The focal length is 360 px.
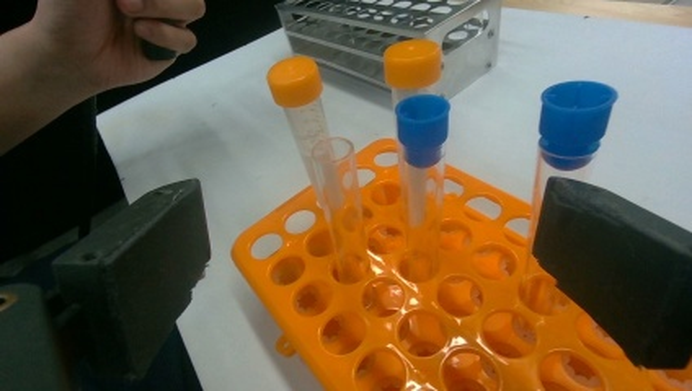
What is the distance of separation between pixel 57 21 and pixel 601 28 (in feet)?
1.580

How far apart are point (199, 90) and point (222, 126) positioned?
0.392ft

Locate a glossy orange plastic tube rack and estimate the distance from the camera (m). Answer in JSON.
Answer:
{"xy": [456, 310], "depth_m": 0.149}

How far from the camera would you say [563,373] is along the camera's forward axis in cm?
12.3

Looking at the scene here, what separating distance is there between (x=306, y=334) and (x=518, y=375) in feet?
0.262

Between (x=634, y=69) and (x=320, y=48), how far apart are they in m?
0.308

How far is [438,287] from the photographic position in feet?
0.491

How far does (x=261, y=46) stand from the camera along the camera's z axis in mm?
545

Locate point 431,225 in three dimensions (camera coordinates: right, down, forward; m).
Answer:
(0.034, 0.012, 0.140)

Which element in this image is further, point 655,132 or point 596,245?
point 655,132

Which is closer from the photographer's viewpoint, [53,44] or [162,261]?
[162,261]

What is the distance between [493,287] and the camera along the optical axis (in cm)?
14.4

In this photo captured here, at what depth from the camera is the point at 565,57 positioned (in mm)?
340

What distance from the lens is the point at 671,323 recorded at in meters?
0.061

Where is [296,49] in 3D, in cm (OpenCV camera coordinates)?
(-6.4, -18.9, 45.8)

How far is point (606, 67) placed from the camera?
1.032ft

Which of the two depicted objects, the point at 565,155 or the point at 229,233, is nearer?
the point at 565,155

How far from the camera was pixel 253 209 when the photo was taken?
285 millimetres
